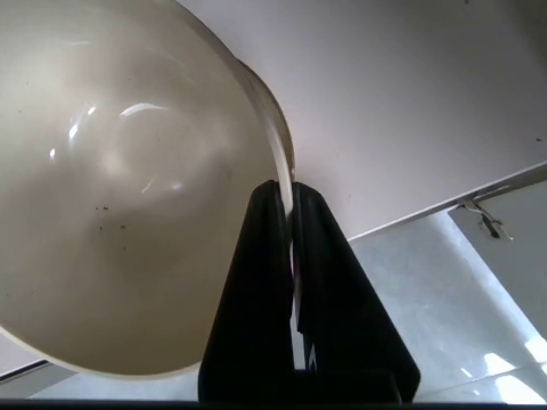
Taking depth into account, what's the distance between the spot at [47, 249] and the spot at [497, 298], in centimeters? Roughly 55.9 centimeters.
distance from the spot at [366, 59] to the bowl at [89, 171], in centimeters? Roughly 15.7 centimeters.
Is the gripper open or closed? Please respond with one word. Closed
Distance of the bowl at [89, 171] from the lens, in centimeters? Roughly 19.2 centimeters.
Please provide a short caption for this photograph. Black gripper at a cream bowl's rim
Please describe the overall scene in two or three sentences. A black two-fingered gripper is closed on the rim of a glossy cream-coloured bowl, which has a few small dark specks inside it. A pale, flat surface lies beside the bowl. Beyond the edge of that surface, a shiny grey floor with bright reflections is visible.
